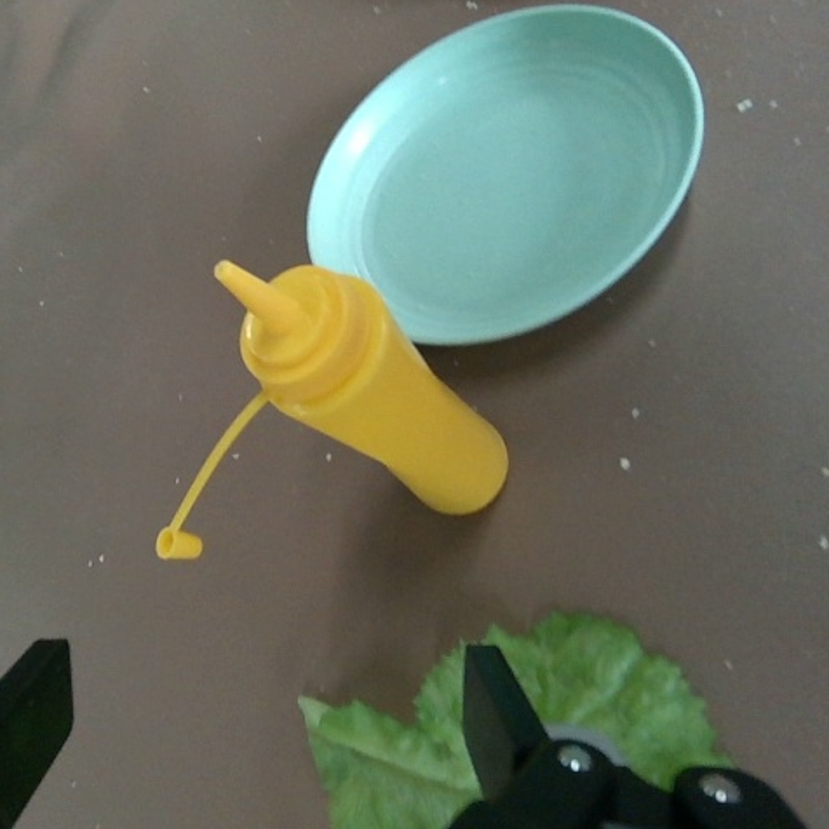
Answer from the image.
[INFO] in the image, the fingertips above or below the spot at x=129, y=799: above
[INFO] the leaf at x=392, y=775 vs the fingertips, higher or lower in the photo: lower
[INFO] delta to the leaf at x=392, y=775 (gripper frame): right by 4.2 centimeters / down by 9.7 centimeters / forward by 9.4 centimeters
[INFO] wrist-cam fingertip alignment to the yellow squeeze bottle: right by 1.3 centimeters / up by 7.4 centimeters
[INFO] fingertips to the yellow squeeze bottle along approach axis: 3.0 centimeters
